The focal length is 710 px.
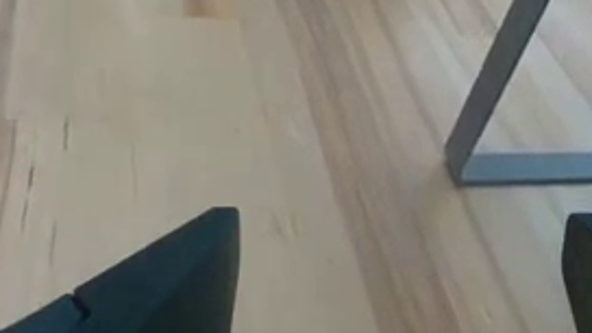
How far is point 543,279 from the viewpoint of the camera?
0.811ft

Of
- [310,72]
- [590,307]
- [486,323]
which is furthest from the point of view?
[310,72]

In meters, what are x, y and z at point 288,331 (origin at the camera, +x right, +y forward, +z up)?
(-0.002, 0.215, -0.048)

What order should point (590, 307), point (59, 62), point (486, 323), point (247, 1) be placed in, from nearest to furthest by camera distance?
point (590, 307)
point (486, 323)
point (59, 62)
point (247, 1)

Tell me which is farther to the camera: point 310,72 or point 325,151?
point 310,72

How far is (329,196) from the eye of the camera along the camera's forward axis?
256 mm

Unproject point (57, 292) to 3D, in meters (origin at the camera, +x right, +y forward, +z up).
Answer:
(-0.067, 0.211, -0.035)

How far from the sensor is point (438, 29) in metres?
0.347

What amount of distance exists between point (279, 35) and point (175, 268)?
244mm

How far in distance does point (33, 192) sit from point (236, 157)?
0.223 ft

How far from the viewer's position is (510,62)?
23.1cm

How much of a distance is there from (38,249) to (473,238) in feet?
0.472

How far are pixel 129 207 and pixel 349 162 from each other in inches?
3.23

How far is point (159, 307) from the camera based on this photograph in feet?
0.247

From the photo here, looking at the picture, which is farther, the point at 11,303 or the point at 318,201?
the point at 318,201

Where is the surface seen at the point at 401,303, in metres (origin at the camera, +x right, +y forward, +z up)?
(0.034, 0.230, -0.043)

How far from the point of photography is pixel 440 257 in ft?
0.807

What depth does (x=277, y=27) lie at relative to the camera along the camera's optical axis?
322mm

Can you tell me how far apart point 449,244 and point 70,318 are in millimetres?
194

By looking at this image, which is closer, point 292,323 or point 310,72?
point 292,323

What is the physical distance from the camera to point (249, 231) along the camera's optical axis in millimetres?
239

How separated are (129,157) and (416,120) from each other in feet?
0.382

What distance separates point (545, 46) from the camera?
357 millimetres
